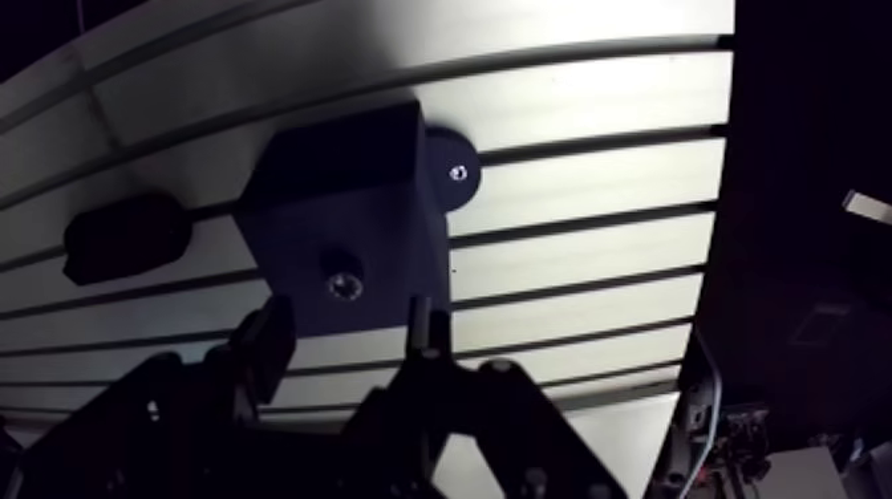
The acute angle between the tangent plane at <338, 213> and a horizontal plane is 1 deg.
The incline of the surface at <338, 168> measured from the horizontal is 90 deg.
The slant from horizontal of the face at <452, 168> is 17 deg.
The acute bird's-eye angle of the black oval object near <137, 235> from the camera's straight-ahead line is 81 deg.
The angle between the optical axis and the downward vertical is 40 deg.
